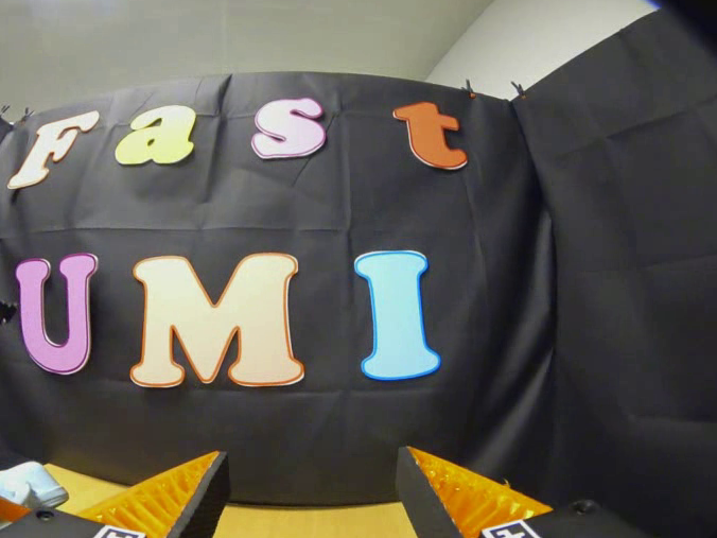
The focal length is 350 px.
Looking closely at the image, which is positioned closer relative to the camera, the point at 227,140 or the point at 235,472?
the point at 235,472

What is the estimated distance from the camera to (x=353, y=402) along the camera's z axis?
0.675 m

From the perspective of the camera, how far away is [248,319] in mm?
679

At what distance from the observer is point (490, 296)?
2.655 ft

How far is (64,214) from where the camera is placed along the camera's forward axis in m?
0.624

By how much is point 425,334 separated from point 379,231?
0.297m

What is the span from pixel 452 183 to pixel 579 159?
43.8cm

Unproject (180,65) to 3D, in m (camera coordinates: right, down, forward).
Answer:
(-1.197, -1.761, 1.793)

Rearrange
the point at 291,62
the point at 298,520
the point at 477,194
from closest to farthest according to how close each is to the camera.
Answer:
1. the point at 298,520
2. the point at 477,194
3. the point at 291,62

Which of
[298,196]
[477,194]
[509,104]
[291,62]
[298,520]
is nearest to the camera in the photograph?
[298,520]

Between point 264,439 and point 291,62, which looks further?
point 291,62

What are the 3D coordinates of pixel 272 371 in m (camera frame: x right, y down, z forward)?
(-0.179, 0.244, 0.660)

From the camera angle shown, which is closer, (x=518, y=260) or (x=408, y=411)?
(x=408, y=411)

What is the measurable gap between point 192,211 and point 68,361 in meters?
0.508

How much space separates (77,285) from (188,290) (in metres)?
0.275

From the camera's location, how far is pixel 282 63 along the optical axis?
6.635ft

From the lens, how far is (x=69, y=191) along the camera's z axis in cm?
64.9

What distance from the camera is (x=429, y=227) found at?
2.756 ft

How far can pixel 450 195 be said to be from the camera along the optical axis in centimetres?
88.5

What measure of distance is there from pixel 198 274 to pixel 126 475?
0.590 meters

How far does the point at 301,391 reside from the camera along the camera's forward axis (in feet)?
2.171

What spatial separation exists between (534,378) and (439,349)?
0.349 m

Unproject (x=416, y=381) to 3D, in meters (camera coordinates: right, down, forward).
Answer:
(0.137, 0.283, 0.716)
